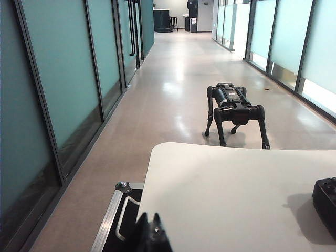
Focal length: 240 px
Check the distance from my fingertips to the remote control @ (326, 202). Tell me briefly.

Around 40.9 centimetres to the remote control @ (326, 202).

